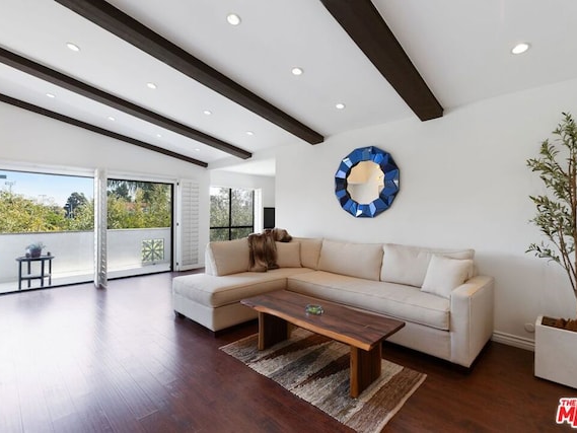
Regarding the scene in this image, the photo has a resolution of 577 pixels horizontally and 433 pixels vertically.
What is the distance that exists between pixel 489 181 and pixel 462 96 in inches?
36.2

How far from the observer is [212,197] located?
283 inches

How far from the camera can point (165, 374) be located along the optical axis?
7.27ft

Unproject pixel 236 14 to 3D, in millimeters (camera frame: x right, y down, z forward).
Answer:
(-406, -1566, 2196)

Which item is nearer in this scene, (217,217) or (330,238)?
(330,238)

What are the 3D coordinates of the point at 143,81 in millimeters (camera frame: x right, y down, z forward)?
(-1737, -1609, 3344)

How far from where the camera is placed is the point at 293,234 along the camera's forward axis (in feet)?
16.2

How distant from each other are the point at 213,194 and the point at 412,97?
5388mm

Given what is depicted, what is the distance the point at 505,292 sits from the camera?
2.94m

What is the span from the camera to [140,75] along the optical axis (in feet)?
10.6

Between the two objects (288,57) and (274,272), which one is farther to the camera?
(274,272)

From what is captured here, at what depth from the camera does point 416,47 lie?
235cm

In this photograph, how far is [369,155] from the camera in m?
3.88

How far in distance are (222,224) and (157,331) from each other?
14.5 feet

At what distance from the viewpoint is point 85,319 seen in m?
3.35

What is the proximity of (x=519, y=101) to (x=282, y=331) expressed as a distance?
10.6 ft

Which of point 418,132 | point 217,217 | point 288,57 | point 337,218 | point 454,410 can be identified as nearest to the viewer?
point 454,410

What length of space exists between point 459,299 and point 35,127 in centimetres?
627

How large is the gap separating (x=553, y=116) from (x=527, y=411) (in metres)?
2.49

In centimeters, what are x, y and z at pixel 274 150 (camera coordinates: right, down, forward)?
(-27, -121, 522)

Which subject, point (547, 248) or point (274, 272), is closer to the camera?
point (547, 248)

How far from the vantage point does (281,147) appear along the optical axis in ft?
16.7

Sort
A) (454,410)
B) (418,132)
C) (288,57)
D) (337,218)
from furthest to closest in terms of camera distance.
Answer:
(337,218) → (418,132) → (288,57) → (454,410)
